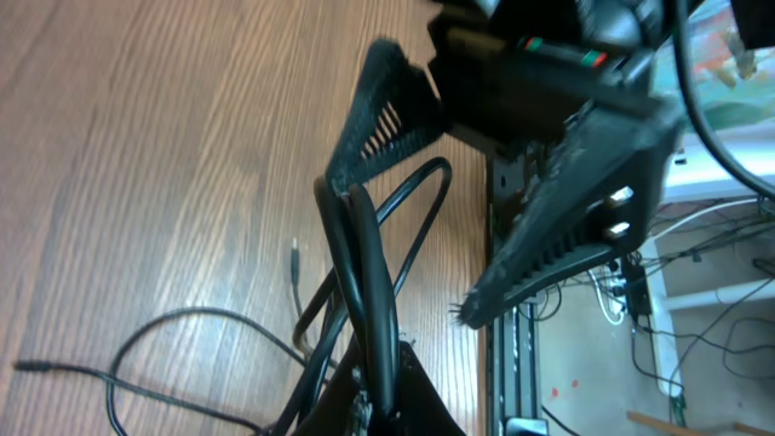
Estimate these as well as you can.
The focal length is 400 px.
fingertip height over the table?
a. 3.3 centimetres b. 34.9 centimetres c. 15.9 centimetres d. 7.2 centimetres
b. 34.9 centimetres
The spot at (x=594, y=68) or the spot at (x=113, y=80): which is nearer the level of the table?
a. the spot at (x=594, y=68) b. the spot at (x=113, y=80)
b. the spot at (x=113, y=80)
